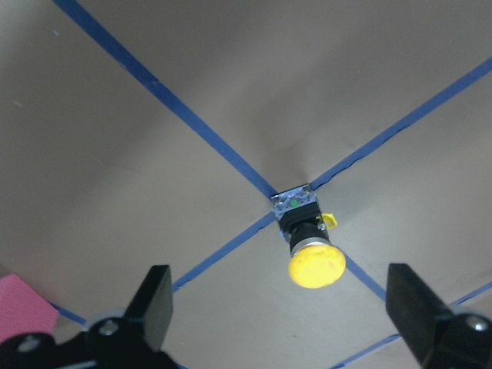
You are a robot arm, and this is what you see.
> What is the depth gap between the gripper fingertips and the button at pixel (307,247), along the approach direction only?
Roughly 7.2cm
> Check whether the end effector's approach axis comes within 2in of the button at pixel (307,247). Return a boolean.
True
